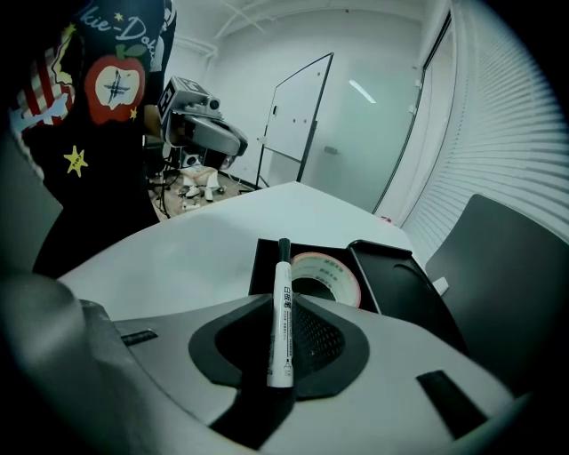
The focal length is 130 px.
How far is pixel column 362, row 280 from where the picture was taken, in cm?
13.7cm
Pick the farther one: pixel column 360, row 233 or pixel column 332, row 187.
pixel column 332, row 187
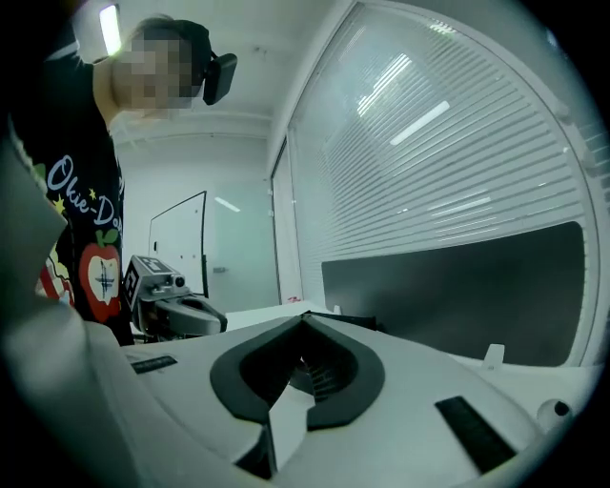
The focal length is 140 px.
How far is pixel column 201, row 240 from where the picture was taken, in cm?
102.5cm
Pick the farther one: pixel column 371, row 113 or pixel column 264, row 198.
pixel column 264, row 198
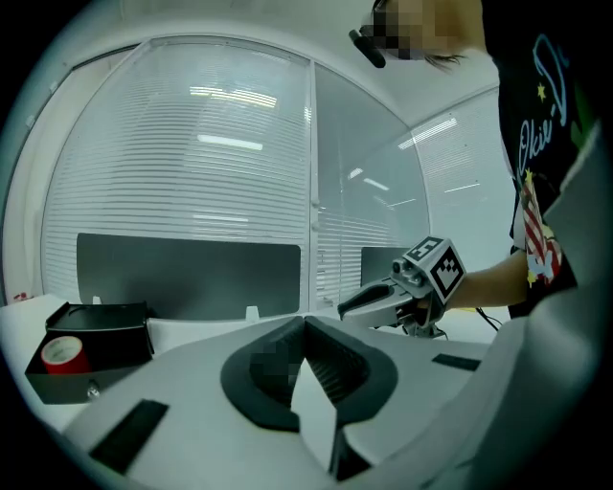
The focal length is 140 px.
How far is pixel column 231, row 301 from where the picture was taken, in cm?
38.3cm
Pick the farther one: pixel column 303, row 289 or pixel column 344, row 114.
pixel column 344, row 114
